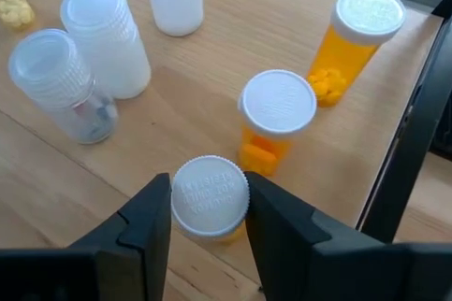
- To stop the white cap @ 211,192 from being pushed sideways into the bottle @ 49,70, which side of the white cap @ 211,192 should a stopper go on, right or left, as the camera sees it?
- left
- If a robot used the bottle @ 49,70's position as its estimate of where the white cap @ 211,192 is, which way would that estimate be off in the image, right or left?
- left
